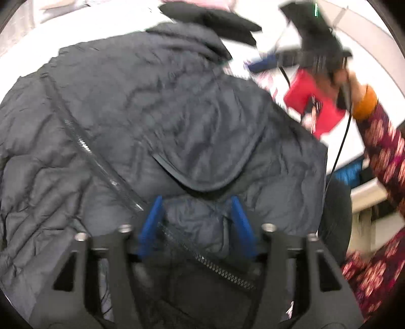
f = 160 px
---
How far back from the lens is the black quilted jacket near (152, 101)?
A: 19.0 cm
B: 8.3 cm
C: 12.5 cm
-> A
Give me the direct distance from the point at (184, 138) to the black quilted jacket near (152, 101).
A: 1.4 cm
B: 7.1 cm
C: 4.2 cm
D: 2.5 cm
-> B
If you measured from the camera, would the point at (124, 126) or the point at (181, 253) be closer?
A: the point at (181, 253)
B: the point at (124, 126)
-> A
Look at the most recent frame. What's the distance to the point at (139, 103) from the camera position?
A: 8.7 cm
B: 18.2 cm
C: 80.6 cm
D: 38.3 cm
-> B
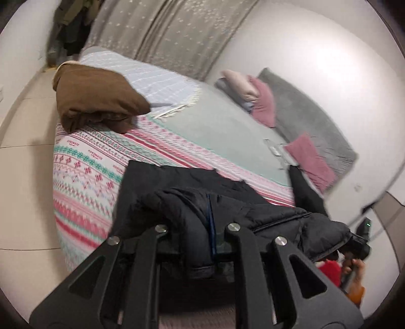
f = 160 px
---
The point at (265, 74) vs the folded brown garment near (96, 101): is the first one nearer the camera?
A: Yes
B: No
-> B
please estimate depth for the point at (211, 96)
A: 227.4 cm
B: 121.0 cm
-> B
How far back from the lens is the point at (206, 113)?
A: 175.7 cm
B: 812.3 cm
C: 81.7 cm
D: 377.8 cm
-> C
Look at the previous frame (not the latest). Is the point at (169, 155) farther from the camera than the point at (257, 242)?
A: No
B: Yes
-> B
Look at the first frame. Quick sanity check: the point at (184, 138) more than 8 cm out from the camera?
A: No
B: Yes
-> B
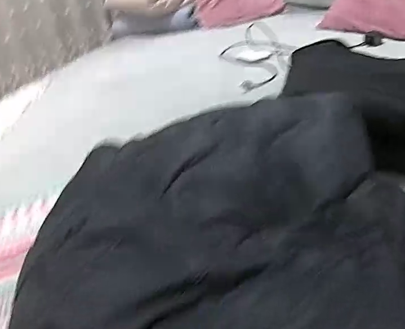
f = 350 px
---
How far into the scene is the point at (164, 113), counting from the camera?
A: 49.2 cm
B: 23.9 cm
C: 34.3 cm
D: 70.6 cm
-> D
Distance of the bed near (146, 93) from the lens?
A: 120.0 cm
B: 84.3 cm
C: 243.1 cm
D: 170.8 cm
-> B
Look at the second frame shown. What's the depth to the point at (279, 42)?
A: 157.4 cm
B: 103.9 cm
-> A
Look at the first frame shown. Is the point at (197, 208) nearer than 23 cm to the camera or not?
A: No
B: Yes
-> B
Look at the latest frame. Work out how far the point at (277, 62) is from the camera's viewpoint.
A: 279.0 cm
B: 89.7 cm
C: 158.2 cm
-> B
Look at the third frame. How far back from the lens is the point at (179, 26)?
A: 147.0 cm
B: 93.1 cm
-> A
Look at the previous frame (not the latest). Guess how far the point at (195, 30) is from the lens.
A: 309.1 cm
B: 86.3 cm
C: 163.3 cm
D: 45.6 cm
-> C
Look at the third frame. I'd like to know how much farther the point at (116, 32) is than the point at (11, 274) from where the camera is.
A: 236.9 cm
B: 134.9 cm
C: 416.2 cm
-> B
